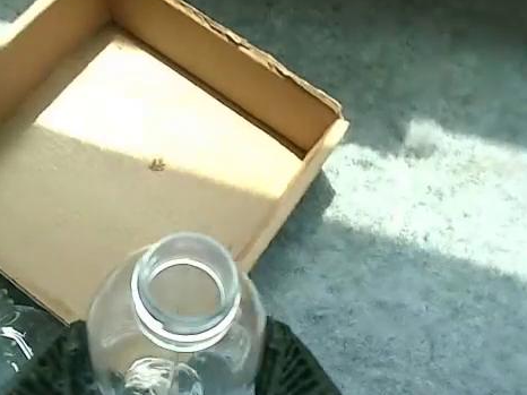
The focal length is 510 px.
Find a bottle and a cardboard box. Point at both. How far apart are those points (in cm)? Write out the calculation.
Bottle: pixel (176, 365), depth ≈ 11.8 cm
Cardboard box: pixel (122, 123), depth ≈ 27.7 cm
Offset in the image plane ≈ 9.9 cm
Depth offset = 27.7 - 11.8 = 15.9 cm
Distance = √(offset in the image plane² + depth offset²) = √(9.9² + 15.9²) = 18.7 cm
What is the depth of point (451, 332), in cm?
25.7
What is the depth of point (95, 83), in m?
0.282
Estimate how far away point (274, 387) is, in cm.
10.8
